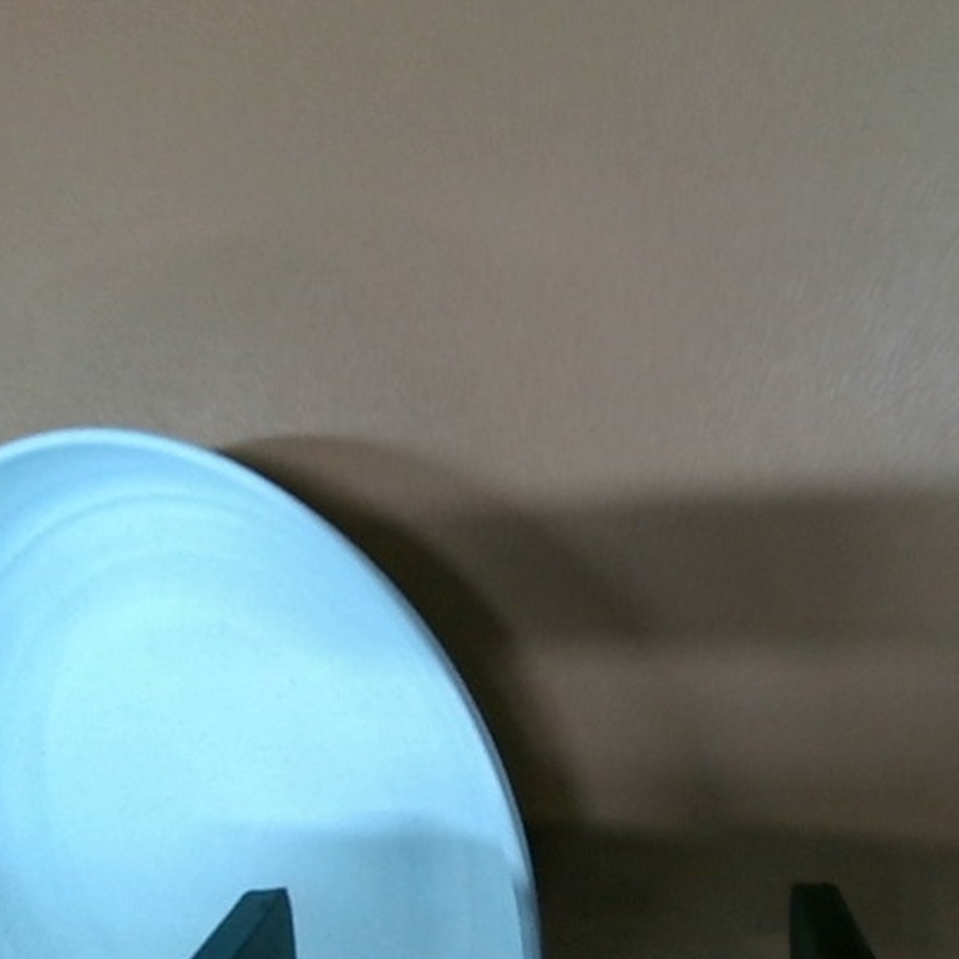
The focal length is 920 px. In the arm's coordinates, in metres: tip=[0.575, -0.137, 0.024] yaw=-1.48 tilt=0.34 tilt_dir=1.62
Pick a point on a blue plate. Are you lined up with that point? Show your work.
Blue plate: at (148, 762)
Going straight down, the gripper lands at: (599, 844)
Error right in the picture: about -0.116 m
Error up in the picture: about 0.009 m
Picture right, in the arm's axes = (cos(yaw), sin(yaw)) = (cos(-1.48), sin(-1.48)) = (0.091, -0.996)
Picture up, in the arm's axes = (-sin(yaw), cos(yaw)) = (0.996, 0.091)
Move = error right * picture right + error up * picture up = -0.116 * (0.091, -0.996) + 0.009 * (0.996, 0.091) = (-0.002, 0.116) m
Goal = tip + move = (0.575, -0.137) + (-0.002, 0.116) = (0.573, -0.021) m
Length of the move = sqrt((-0.002)^2 + 0.116^2) = 0.116 m
Lined up (within 0.02 m)? 0.116 >= 0.02, so no
